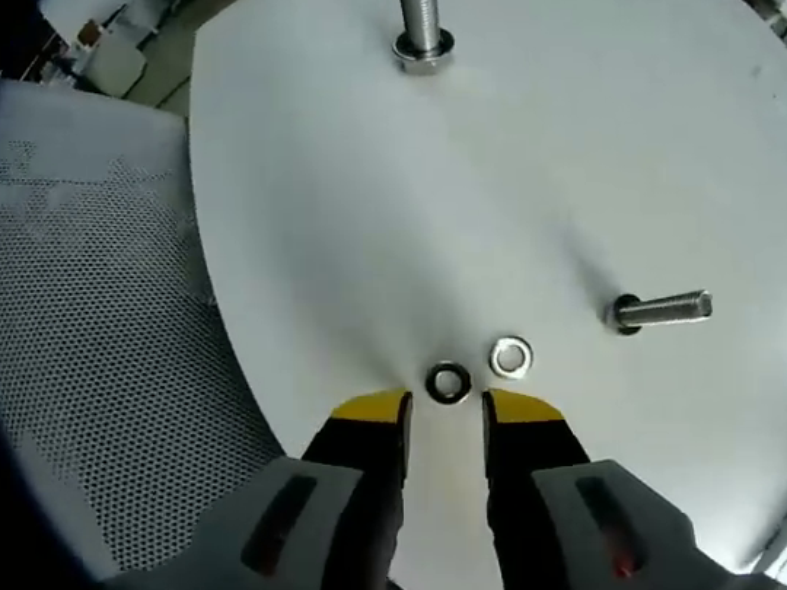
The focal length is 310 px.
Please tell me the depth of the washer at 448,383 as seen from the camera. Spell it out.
five inches

